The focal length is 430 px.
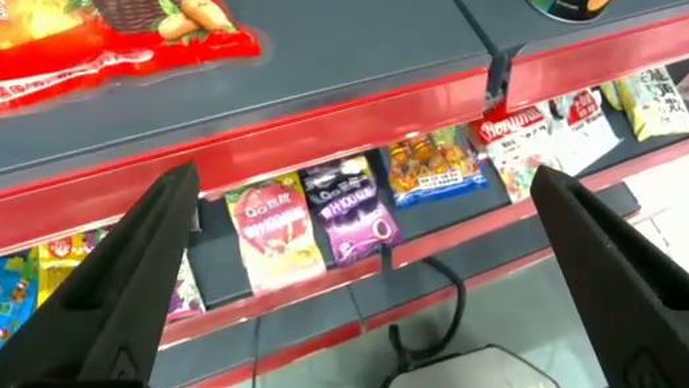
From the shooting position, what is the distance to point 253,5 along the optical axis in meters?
0.308

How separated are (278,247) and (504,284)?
2.992 feet

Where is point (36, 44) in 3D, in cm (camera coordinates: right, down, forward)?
(-17.1, -8.3, 23.6)

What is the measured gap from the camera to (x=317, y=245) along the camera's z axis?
2.177 feet

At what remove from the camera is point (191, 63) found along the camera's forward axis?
0.899ft

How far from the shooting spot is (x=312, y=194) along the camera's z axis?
2.271ft

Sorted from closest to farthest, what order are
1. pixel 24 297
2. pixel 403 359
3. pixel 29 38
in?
pixel 29 38, pixel 24 297, pixel 403 359

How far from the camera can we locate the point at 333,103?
281mm

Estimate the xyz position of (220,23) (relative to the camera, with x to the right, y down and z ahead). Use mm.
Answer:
(-77, -106, 268)

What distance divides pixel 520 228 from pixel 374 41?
40.06 inches

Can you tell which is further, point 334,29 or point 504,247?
point 504,247

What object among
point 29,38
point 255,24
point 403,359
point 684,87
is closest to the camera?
point 29,38

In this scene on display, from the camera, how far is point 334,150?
0.975 feet

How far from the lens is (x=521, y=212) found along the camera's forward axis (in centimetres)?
75.9

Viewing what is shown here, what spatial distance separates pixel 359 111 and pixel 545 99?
16.4cm

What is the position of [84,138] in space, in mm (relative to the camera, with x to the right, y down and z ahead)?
(-150, -32, 246)

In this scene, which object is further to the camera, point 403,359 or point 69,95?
point 403,359

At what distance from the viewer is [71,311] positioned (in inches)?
3.00

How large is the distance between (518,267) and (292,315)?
63.9 centimetres

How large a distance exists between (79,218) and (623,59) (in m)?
0.413

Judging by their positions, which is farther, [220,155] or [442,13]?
[442,13]

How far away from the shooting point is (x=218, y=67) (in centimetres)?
27.9

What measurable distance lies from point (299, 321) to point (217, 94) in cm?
81.2
